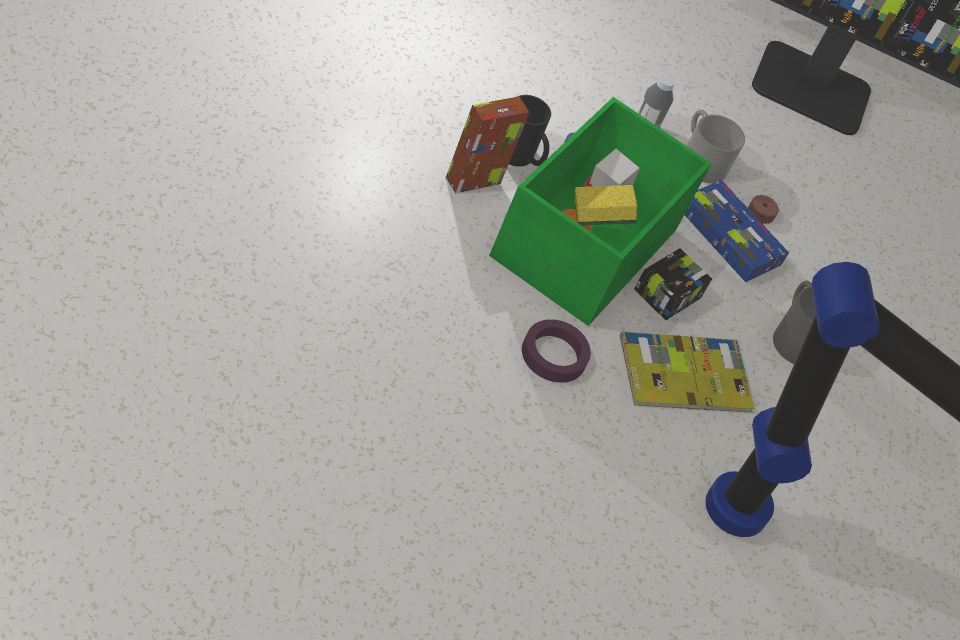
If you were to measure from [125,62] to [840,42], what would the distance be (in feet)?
4.31

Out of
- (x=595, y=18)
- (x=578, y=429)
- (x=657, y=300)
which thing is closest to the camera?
(x=578, y=429)

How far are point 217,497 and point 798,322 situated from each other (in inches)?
39.11

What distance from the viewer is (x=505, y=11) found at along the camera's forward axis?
3.19 m

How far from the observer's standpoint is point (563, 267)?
2.71m

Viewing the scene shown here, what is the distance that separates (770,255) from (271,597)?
1.10 meters

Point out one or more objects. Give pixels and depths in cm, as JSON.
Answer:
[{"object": "book", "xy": [686, 372], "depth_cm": 273.4}, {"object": "block", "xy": [614, 171], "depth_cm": 281.2}]

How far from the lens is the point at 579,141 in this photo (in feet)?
9.20

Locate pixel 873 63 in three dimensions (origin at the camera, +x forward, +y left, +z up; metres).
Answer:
(3.387, -0.778, 0.507)

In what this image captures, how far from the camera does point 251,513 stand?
93.39 inches

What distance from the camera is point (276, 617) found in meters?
2.28

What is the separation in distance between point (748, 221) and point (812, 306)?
0.681 ft

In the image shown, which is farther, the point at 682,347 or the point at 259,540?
the point at 682,347

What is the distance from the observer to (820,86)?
3.28 meters

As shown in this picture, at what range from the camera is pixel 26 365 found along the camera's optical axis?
2424 mm

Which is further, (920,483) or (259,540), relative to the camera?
(920,483)

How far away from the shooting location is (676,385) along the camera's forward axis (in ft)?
8.89

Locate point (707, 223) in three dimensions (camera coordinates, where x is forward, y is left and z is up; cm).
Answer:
(293.4, -39.0, 16.5)
